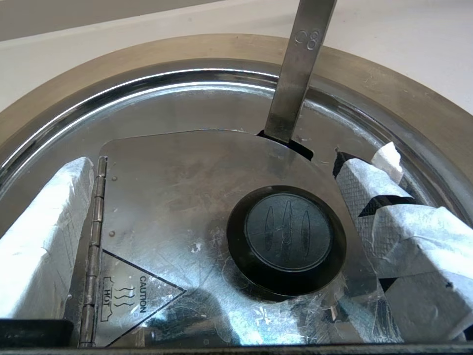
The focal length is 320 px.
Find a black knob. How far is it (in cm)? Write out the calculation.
Position in the image: (284, 228)
Endpoints: (235, 206), (336, 274)
Size in the image = sqrt((336 - 235)^2 + (274 - 206)^2) = 122 px
Physical size: about 4.5 cm
Depth = focal length * physical size / size in the image = 320 * 4.5 / 122 = 11.8 cm
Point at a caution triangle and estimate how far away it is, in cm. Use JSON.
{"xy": [138, 294], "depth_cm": 13.6}
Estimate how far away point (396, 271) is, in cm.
8.3
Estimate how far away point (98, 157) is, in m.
0.175
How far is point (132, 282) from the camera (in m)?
0.139
